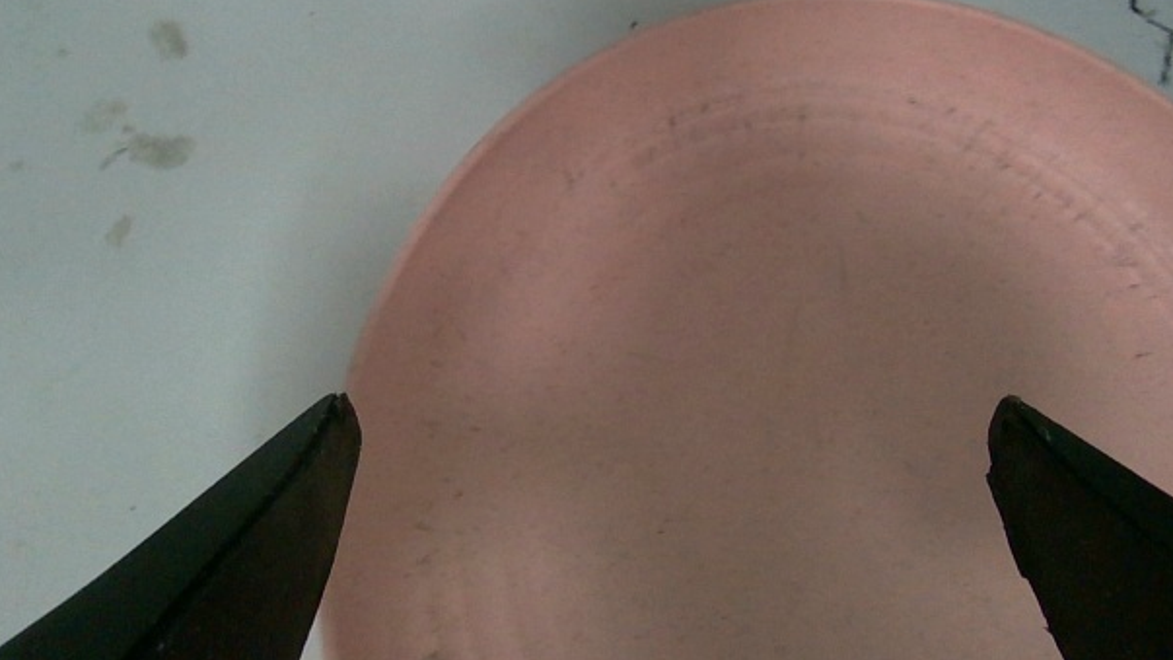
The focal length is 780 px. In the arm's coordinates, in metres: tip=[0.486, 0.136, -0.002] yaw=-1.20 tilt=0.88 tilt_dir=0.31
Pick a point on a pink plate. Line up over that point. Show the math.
Pink plate: at (693, 345)
Going straight down, the gripper lands at: (595, 451)
Gap right in the image ≈ 0.022 m
Gap up in the image ≈ 0.024 m
Image right, in the arm's axes = (cos(yaw), sin(yaw)) = (cos(-1.20), sin(-1.20)) = (0.362, -0.932)
Image up, in the arm's axes = (-sin(yaw), cos(yaw)) = (0.932, 0.362)
Move = gap right × image right + gap up × image up = 0.022 × (0.362, -0.932) + 0.024 × (0.932, 0.362) = (0.030, -0.012) m
Goal = tip + move = (0.486, 0.136) + (0.030, -0.012) = (0.516, 0.124) m
Distance to move = √(0.030² + (-0.012)²) = 0.032 m
Lined up before moving (within 0.02 m)? 0.032 ≥ 0.02, so no
